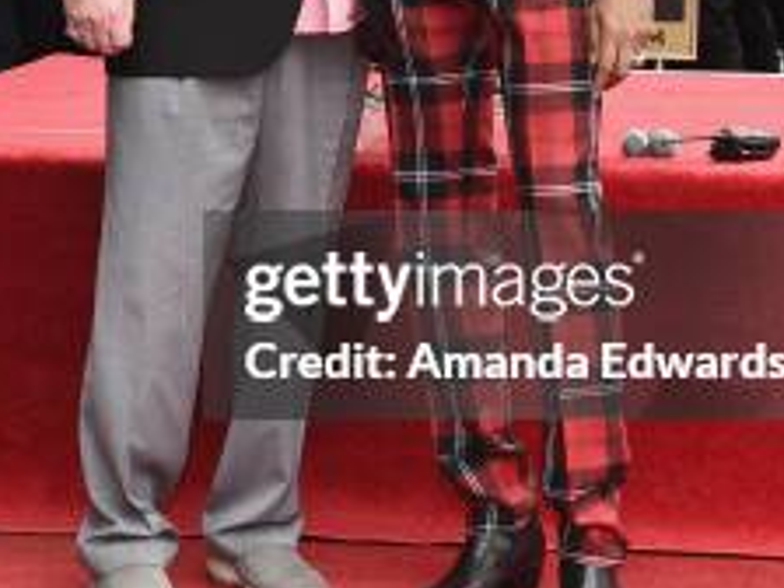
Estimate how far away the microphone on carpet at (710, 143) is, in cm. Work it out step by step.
Edge pixels: (619, 145), (781, 145)
Physical size ≈ 27.9 cm
Size in the image = 781 − 619 = 162 px
Focal length ≈ 2600 px
Depth = focal length × physical size ÷ size in the image = 2600 × 27.9 ÷ 162 = 447.8 cm
